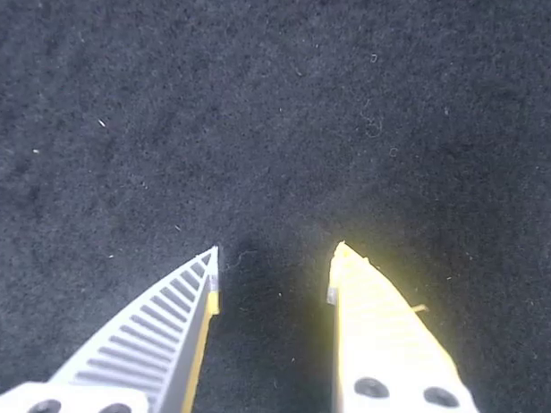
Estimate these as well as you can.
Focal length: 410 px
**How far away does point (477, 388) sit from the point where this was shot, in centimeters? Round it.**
I'd say 14 centimeters.

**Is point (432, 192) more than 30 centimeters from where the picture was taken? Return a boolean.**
false

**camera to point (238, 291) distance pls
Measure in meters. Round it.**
That's 0.13 meters.

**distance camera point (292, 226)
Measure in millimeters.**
Maybe 135 millimeters.

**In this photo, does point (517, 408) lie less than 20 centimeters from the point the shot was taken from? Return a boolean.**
true

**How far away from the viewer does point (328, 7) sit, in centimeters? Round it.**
Close to 13 centimeters.

